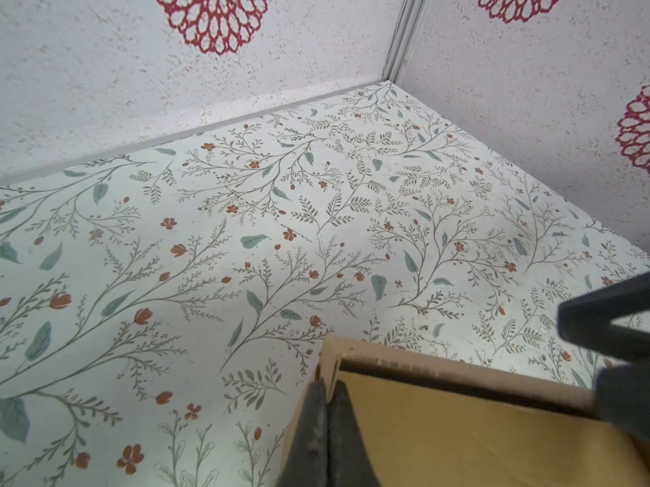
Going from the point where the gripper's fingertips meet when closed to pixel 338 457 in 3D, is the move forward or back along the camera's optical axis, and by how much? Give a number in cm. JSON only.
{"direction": "back", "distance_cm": 3.3}

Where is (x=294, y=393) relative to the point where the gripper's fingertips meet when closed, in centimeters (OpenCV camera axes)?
(-2.8, 7.3, 14.4)

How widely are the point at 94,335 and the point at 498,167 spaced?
2.048 feet

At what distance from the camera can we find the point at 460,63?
604mm

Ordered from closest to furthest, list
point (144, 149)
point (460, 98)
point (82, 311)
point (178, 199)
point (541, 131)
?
point (82, 311) → point (178, 199) → point (144, 149) → point (541, 131) → point (460, 98)

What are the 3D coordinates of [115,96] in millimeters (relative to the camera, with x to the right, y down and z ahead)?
(-278, -184, 368)

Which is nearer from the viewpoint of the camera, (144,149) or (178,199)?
(178,199)

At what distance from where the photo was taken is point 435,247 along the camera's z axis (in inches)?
14.33

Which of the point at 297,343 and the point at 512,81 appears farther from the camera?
the point at 512,81

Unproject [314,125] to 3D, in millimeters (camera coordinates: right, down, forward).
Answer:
(-19, -192, 471)

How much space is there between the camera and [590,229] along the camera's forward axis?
45.3 centimetres

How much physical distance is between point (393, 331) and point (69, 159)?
430 mm

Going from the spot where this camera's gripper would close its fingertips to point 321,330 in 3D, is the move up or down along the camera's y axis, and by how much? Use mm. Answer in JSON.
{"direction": "down", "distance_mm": 32}

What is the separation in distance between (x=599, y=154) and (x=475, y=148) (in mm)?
218

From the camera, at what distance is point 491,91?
0.581 meters

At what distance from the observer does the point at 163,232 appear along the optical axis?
0.996 ft

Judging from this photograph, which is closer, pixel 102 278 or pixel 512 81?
pixel 102 278

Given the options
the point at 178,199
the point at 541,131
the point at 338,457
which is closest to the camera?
the point at 338,457

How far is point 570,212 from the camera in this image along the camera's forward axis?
1.547ft

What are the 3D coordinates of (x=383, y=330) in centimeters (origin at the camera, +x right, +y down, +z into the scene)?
(6.1, 8.6, 28.6)

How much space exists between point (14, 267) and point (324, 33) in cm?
55.2

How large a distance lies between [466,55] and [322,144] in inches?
16.56

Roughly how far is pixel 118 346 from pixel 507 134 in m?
0.741

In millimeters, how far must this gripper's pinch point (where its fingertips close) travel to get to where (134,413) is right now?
203

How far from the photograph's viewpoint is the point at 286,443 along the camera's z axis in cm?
21.2

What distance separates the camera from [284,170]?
0.394 m

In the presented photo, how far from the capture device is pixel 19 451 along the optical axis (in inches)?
7.53
